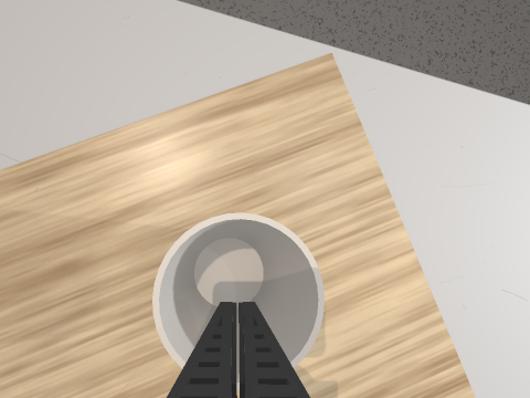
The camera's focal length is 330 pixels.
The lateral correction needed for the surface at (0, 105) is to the left.
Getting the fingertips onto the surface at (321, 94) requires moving 6.5cm to the right, 5.8cm up and 16.8cm forward.
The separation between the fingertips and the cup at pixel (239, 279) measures 10.7cm.
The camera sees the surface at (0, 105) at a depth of 23.8cm.
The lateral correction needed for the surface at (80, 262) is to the left.
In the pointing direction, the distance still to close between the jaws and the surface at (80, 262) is 9.2cm.
